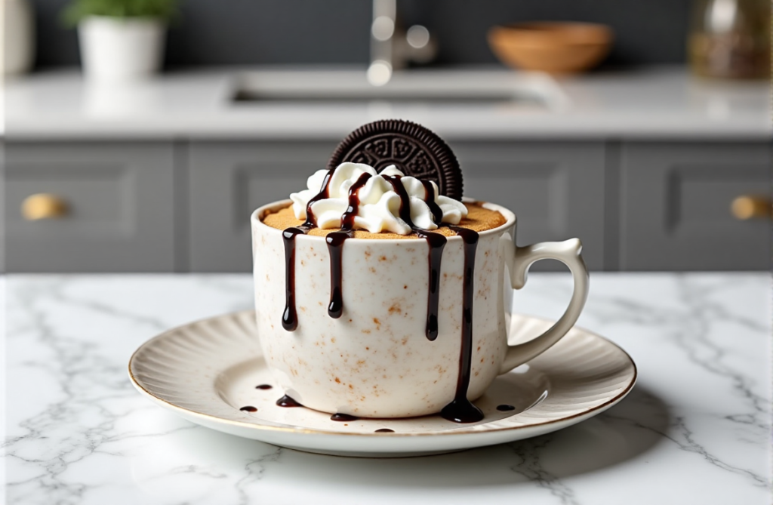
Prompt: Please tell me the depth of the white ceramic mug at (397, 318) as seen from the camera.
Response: 50.6 centimeters

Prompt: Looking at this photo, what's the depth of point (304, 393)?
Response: 53.1 centimeters

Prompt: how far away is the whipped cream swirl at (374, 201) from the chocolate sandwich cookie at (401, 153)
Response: 4.0 centimeters

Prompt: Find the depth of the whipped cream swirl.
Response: 52.4 centimeters

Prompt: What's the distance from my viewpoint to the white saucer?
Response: 57.9 centimeters

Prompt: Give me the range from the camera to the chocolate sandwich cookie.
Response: 55.8 centimeters

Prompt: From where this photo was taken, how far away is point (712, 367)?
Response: 59.8 centimeters

